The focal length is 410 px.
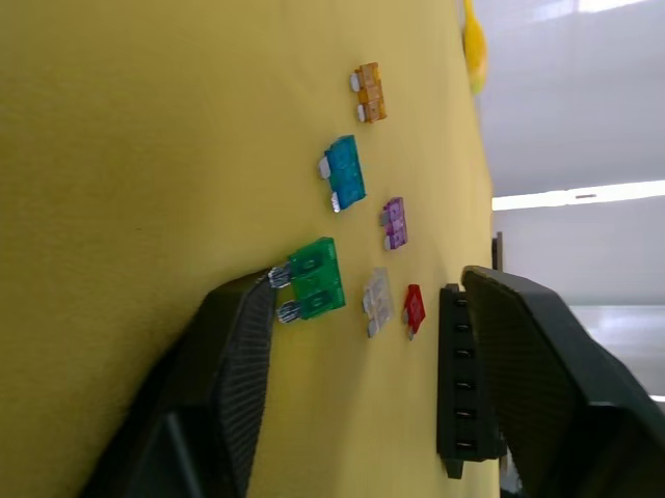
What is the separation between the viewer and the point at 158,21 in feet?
0.208

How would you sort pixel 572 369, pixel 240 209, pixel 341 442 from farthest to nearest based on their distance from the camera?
1. pixel 341 442
2. pixel 240 209
3. pixel 572 369

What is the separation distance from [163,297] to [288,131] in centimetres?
5.1

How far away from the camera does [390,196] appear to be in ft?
0.553

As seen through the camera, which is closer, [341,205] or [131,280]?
[131,280]

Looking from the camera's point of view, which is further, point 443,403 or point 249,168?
point 443,403

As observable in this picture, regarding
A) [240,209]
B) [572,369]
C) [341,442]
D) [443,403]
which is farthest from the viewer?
[443,403]

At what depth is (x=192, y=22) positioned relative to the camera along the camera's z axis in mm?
70

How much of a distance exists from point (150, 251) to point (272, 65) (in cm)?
5.3

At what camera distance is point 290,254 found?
95 mm

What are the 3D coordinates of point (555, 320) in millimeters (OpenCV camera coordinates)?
(35, 12, 63)

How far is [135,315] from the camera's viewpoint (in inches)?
2.33

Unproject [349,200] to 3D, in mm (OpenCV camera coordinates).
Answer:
(5, -14, 120)

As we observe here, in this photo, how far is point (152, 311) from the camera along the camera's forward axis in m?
0.062

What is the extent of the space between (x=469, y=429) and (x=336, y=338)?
14.5cm

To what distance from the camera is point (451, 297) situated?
0.248 meters

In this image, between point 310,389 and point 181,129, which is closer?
point 181,129

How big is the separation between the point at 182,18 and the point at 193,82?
0.41 inches

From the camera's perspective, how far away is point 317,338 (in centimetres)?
10.5

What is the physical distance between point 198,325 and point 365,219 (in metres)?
0.087

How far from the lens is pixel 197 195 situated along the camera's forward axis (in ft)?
0.229

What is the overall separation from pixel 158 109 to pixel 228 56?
2.2 cm

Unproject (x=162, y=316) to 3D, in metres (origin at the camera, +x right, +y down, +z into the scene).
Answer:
(-0.026, 0.011, 0.063)
